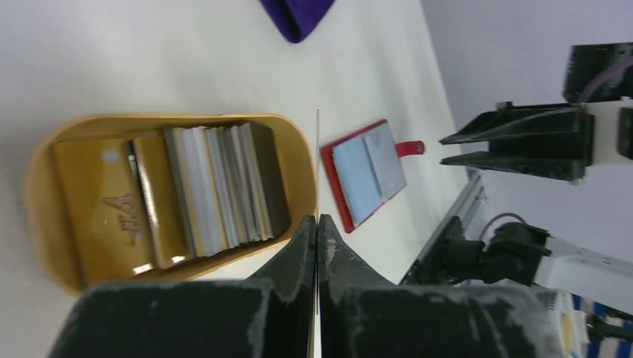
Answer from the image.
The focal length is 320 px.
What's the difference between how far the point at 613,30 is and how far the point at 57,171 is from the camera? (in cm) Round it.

36

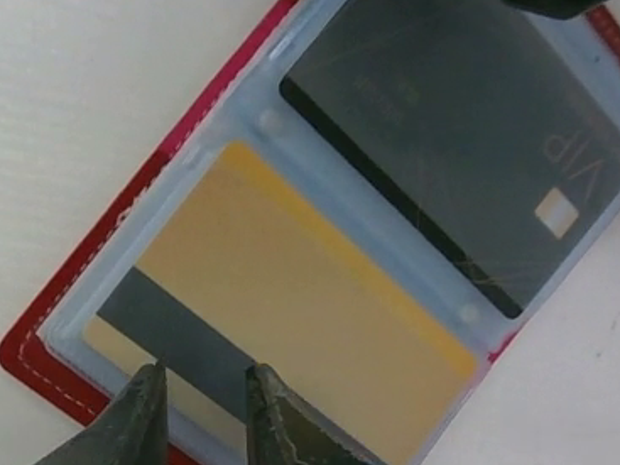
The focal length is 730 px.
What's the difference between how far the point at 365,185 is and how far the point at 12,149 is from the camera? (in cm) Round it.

2

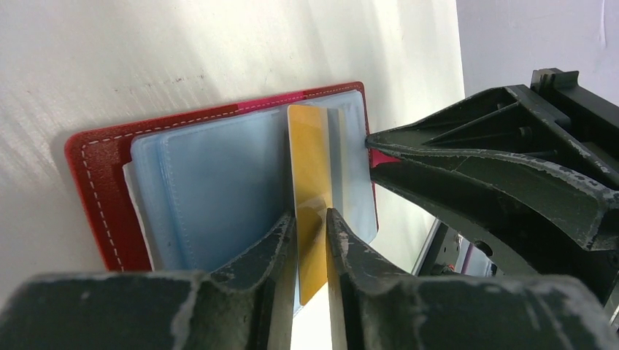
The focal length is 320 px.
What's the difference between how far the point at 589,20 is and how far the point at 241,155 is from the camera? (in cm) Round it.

24

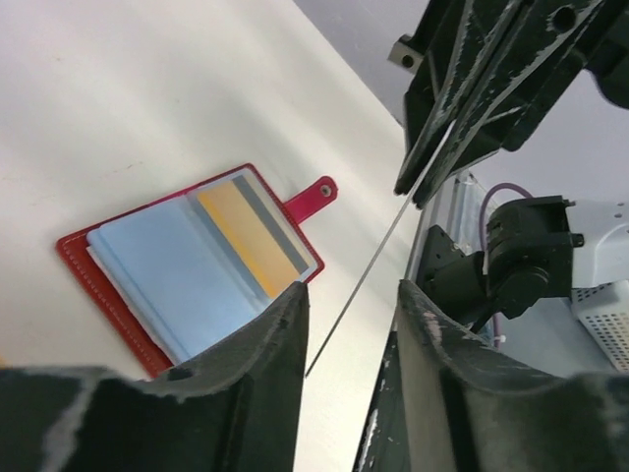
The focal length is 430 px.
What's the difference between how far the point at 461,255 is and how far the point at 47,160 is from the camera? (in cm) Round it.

26

